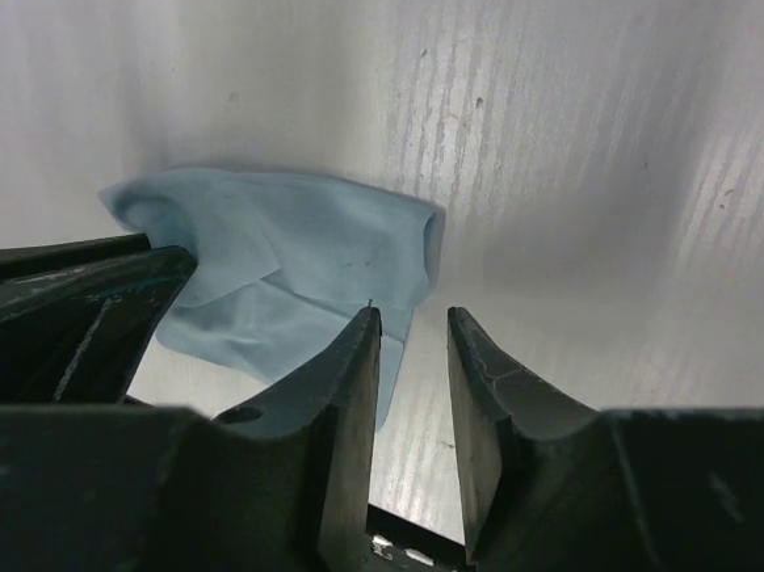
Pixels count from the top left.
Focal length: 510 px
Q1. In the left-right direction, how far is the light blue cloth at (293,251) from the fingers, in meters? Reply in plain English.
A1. Best guess: 0.042 m to the left.

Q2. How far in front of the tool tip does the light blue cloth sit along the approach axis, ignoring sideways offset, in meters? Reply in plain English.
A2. Roughly 0.033 m ahead of the tips.

